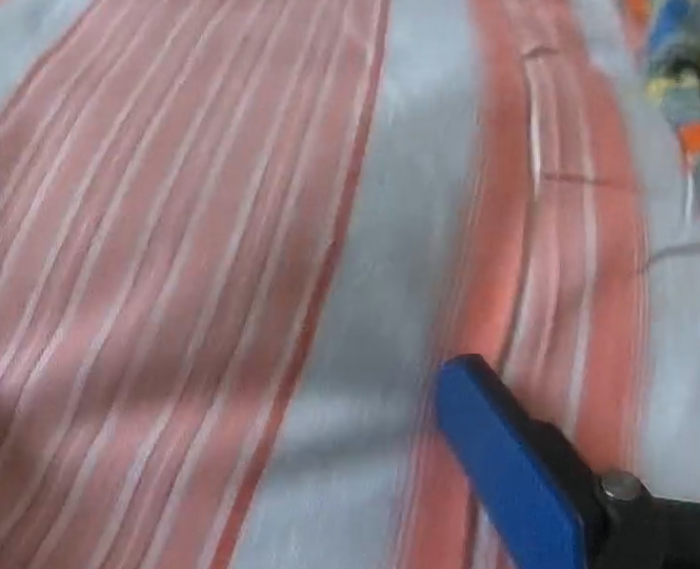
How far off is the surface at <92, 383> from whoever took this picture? 102 millimetres.
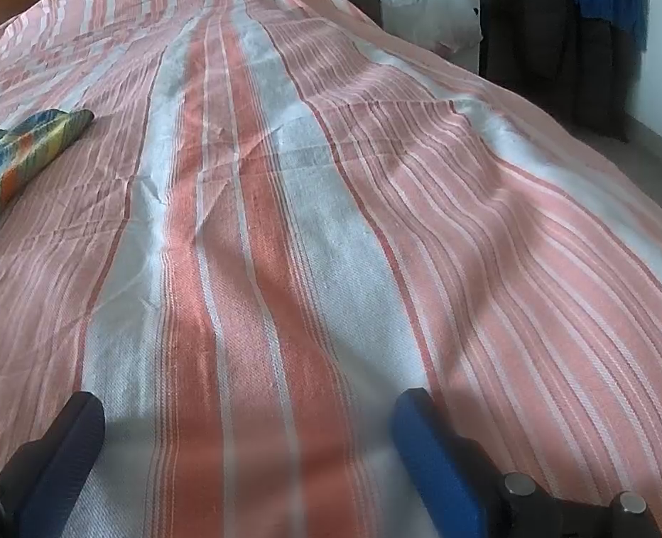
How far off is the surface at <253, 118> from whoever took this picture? 244 millimetres.
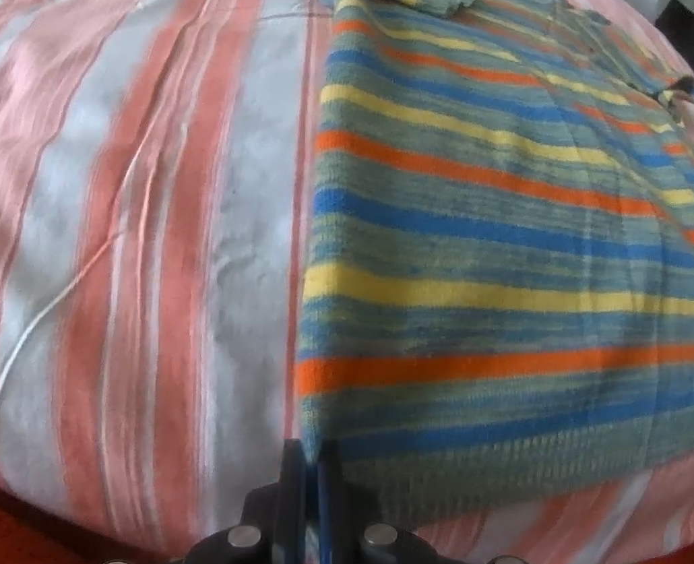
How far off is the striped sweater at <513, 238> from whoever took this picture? 156 millimetres.
